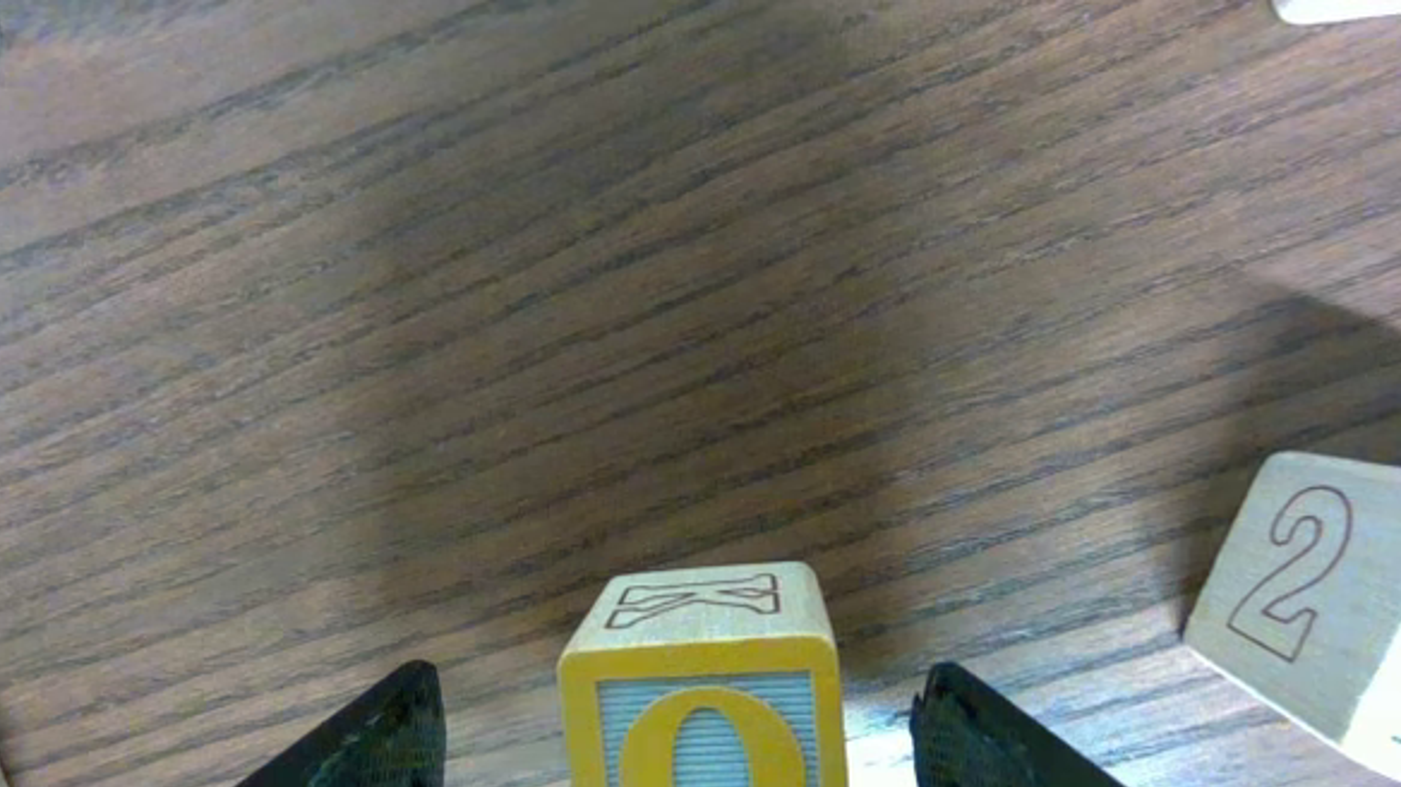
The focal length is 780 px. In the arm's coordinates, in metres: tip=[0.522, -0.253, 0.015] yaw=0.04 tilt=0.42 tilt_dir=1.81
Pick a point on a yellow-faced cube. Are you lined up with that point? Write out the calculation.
Yellow-faced cube: pixel (701, 692)
Spot straight below the gripper: (665, 708)
Error right in the image ≈ 0.005 m
Error up in the image ≈ 0.008 m
Image right, in the arm's axes = (cos(yaw), sin(yaw)) = (cos(0.04), sin(0.04)) = (0.999, 0.040)
Image up, in the arm's axes = (-sin(yaw), cos(yaw)) = (-0.040, 0.999)
Move = error right × image right + error up × image up = 0.005 × (0.999, 0.040) + 0.008 × (-0.040, 0.999) = (0.005, 0.008) m
Goal = tip + move = (0.522, -0.253) + (0.005, 0.008) = (0.527, -0.245) m
Distance to move = √(0.005² + 0.008²) = 0.009 m
Lined up (within 0.02 m)? 0.009 < 0.02, so yes
